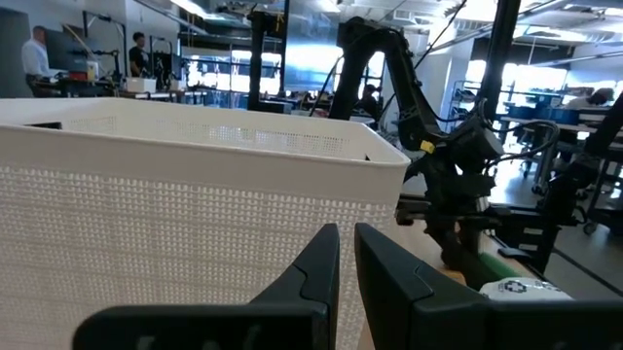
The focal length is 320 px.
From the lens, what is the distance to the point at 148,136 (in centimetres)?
45.8

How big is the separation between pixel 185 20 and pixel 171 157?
6004mm

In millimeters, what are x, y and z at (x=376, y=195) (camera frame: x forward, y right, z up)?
(183, 36, -10)

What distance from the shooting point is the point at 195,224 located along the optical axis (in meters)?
0.193

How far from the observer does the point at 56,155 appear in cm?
18.2

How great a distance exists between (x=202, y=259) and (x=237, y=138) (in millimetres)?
285

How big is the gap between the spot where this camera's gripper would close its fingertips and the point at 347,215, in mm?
79

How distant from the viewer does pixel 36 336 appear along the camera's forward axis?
0.756ft

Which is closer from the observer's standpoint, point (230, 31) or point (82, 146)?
point (82, 146)

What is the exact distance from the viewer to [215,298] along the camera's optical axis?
0.692 ft

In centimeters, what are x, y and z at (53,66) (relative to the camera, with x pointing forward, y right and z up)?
(395.1, -330.6, 142.4)

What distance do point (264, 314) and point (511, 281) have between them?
0.466 m

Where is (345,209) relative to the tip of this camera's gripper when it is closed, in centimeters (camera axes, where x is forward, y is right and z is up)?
(7.7, 0.8, 0.1)

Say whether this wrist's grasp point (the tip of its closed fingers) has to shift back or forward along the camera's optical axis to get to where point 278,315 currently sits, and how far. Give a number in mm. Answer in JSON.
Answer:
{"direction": "back", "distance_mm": 75}

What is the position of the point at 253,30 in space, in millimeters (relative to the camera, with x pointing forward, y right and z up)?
(1287, -248, 608)

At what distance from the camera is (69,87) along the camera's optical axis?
377.6 cm

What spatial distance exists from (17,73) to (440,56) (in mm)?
5966

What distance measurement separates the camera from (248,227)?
0.192 meters

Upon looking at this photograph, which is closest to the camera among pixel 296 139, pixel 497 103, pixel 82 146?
pixel 82 146

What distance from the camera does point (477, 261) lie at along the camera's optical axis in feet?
1.595

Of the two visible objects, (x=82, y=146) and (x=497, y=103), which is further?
(x=497, y=103)

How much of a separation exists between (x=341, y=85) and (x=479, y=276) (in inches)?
17.81

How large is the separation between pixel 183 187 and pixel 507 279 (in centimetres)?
42.0

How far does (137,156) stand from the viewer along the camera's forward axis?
0.590 ft

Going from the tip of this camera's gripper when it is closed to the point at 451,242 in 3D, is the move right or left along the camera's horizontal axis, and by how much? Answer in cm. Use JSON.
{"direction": "right", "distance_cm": 21.5}

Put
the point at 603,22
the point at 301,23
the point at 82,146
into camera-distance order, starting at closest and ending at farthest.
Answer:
the point at 82,146
the point at 301,23
the point at 603,22

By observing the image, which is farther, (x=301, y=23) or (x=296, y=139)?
(x=301, y=23)
